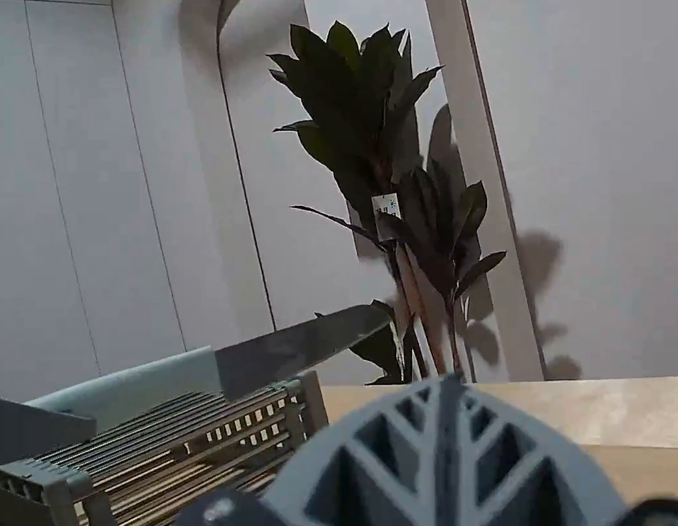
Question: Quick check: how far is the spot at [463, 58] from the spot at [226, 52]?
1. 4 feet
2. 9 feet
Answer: 1

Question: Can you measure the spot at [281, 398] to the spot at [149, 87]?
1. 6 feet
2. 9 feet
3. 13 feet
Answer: 2

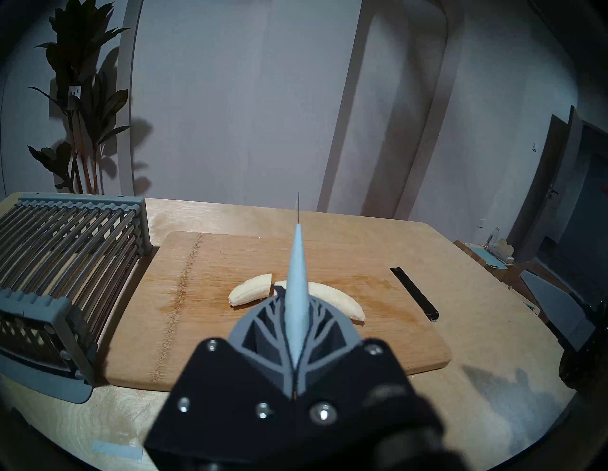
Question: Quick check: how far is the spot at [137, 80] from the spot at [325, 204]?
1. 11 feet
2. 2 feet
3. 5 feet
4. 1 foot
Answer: 3

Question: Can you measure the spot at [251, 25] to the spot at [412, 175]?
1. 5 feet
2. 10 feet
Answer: 1

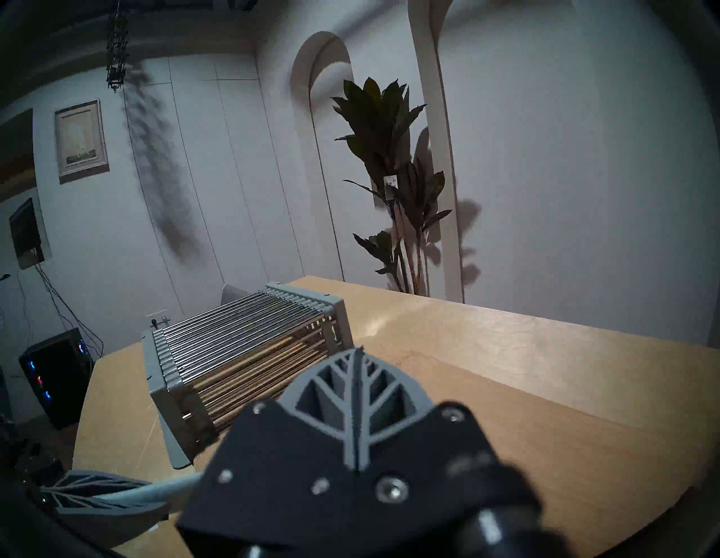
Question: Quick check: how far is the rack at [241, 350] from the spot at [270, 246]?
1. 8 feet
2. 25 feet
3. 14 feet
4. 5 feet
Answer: 1

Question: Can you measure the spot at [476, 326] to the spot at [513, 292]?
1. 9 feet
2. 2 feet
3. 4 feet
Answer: 3

